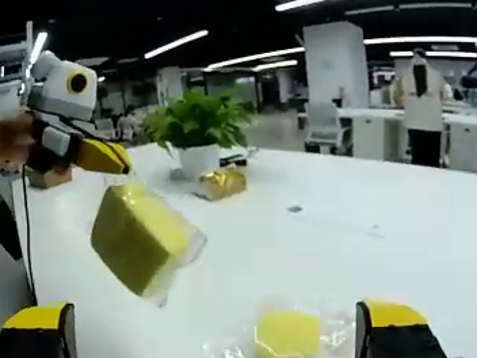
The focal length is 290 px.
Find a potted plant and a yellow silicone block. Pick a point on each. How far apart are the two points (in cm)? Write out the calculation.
Potted plant: pixel (198, 136), depth ≈ 94.5 cm
Yellow silicone block: pixel (138, 236), depth ≈ 22.2 cm
Gap in the image plane ≈ 19.7 cm
Depth gap = 94.5 - 22.2 = 72.3 cm
Distance = sqrt(gap in the image plane^2 + depth gap^2) = sqrt(19.7^2 + 72.3^2) = 74.9 cm
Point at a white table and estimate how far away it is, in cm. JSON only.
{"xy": [428, 254], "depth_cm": 39.6}
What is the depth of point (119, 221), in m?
0.23
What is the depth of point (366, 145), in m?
2.88
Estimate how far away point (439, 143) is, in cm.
202.7
